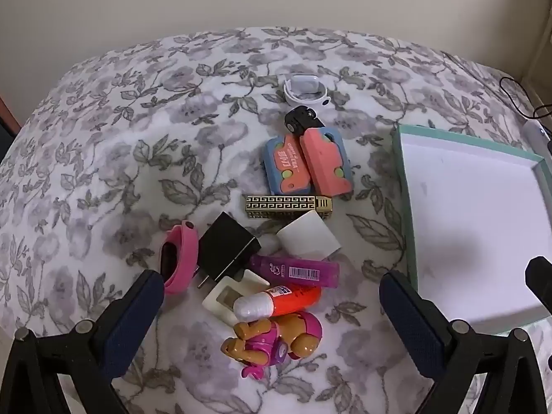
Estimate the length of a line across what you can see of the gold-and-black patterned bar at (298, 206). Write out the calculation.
Physical size ≈ 8.0 cm
Endpoints: (245, 206), (332, 206)
Apparent size = 332 - 245 = 87 px
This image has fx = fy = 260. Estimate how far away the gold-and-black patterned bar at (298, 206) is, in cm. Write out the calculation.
Distance from the camera = focal length * physical size / apparent size = 260 * 8.0 / 87 = 23.9 cm
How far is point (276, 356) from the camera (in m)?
0.146
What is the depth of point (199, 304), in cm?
21.4
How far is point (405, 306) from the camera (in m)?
0.079
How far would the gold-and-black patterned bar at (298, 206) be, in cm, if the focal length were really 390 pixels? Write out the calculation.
Distance from the camera = focal length * physical size / apparent size = 390 * 8.0 / 87 = 35.9 cm
